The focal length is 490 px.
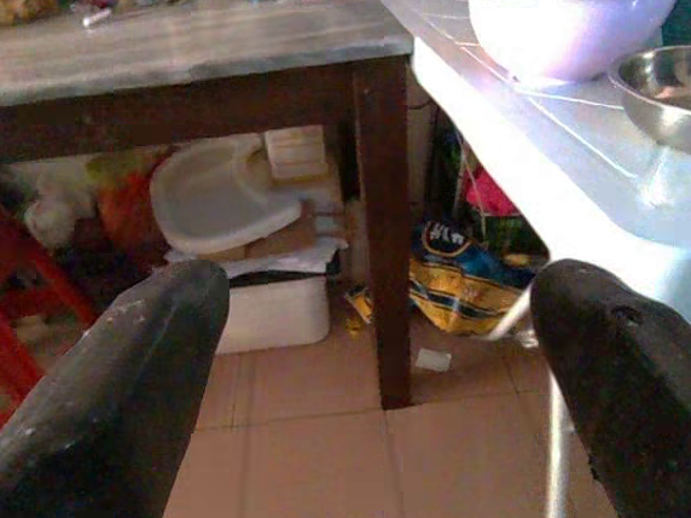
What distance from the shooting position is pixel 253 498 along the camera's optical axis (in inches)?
33.43

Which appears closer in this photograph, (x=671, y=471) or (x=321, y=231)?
(x=671, y=471)

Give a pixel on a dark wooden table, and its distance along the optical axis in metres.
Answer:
(199, 56), 0.541 metres

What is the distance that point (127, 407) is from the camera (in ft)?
0.201

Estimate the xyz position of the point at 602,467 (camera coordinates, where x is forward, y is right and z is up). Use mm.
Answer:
(77, 40, -33)

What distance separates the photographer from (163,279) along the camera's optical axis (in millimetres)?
84

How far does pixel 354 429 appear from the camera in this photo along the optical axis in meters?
0.929

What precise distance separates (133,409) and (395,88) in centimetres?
55.6

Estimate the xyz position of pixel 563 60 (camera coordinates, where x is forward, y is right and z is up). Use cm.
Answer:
(33.3, 14.7, 13.4)

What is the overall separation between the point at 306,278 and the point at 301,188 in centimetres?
22.5

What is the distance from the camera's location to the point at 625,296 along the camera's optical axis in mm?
80

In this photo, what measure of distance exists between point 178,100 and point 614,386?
567mm

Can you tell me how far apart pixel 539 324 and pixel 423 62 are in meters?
0.463

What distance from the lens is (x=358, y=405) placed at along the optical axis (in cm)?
96.6

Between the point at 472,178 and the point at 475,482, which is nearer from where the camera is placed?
the point at 475,482

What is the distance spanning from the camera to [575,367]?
0.278 ft

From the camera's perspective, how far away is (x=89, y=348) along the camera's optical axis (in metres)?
0.066

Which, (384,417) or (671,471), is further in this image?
(384,417)
